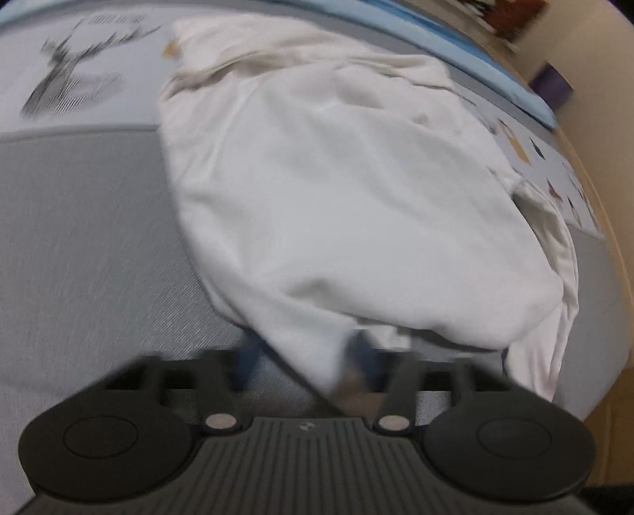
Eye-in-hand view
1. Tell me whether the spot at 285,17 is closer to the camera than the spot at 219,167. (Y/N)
N
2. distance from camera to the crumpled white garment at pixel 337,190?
Approximately 20.7 cm
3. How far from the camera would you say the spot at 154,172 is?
Approximately 17.7 cm
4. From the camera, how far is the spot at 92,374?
Approximately 11.9 cm
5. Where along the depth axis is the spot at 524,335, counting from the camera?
Approximately 22.5 cm
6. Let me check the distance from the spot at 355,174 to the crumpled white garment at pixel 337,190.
Approximately 2.6 cm
